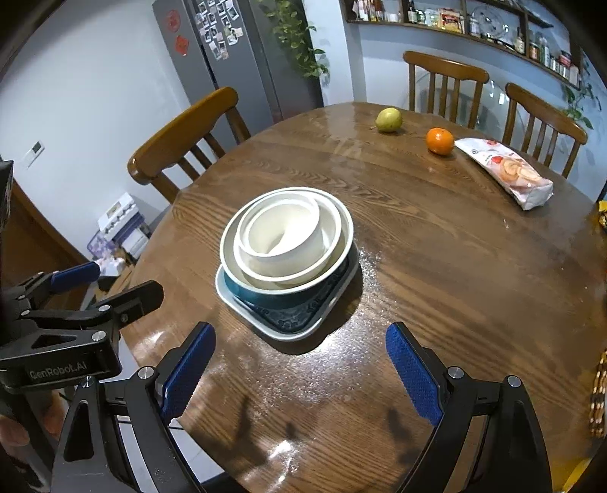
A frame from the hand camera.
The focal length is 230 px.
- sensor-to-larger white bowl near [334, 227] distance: 23.2 cm
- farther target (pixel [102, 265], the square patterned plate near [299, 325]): pixel [102, 265]
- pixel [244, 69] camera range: 91.9 cm
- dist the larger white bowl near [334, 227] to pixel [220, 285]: 15.3 cm
